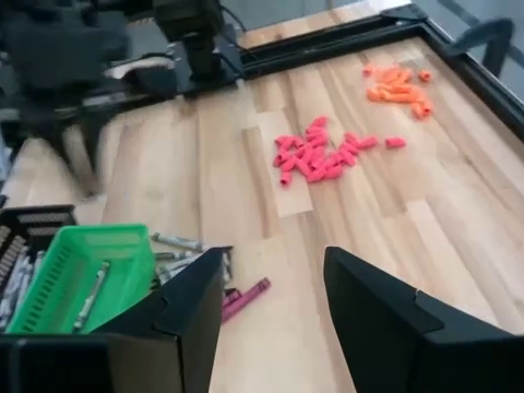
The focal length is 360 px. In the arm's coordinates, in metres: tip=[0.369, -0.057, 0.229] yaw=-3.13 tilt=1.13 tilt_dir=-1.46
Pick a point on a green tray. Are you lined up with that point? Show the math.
Green tray: pixel (87, 245)
Spot straight below the gripper: below the image
Gap right in the image ≈ -0.236 m
Gap up in the image ≈ 0.180 m
Image right, in the arm's axes = (cos(yaw), sin(yaw)) = (cos(-3.13), sin(-3.13)) = (-1.000, -0.012)
Image up, in the arm's axes = (-sin(yaw), cos(yaw)) = (0.012, -1.000)
Move = gap right · image right + gap up · image up = -0.236 · (-1.000, -0.012) + 0.180 · (0.012, -1.000) = (0.238, -0.177) m
Target = tip + move = (0.369, -0.057) + (0.238, -0.177) = (0.607, -0.234) m
Distance to move = √(0.238² + (-0.177)²) = 0.297 m
Lined up (within 0.02 m)? 0.297 ≥ 0.02, so no
